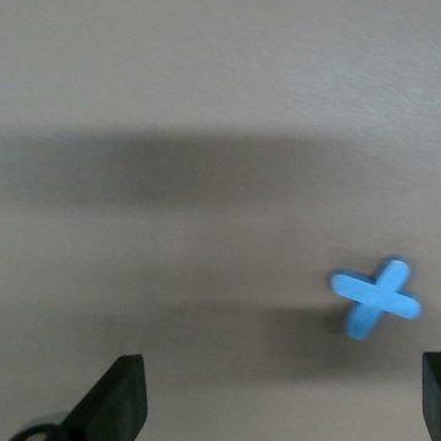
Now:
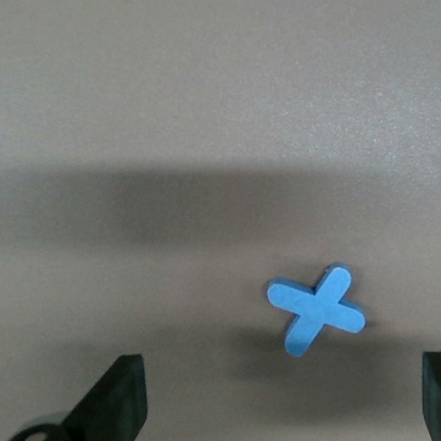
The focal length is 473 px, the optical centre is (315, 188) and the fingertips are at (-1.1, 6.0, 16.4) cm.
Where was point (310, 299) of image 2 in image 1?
[370, 288]
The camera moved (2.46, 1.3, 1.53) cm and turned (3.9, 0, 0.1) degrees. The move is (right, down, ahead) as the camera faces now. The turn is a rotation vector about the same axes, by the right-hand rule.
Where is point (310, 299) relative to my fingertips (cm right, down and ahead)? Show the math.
Same point in image 1: (370, 288)
Lens distortion: small
Corrected for the turn = (370, 288) rotated by (-3.9, 0, -0.1) degrees = (371, 322)
Parallax in x = 371 - 310 = 61 px
Pixels from centre = 371 - 315 = 56 px
Depth = (focal length * move right - pixels from centre * move ahead) / parallax = (473 * 2.46 - 56 * 1.53) / 61 = (1163.58 - 85.68) / 61 = 1077.9 / 61 = 17.7 cm
Right of the camera = (x - centre x) * depth / focal length = (310 - 315) * 17.7 / 473 = -0.2 cm
Down from the camera = (y - centre y) * depth / focal length = (299 - 188) * 17.7 / 473 = 4.2 cm
Offset = (right, down, depth) - fingertips = (-0.2, 4.2, 17.7) - (-1.1, 6.0, 16.4) = (0.9, -1.8, 1.3) cm
Between the fingers? maybe
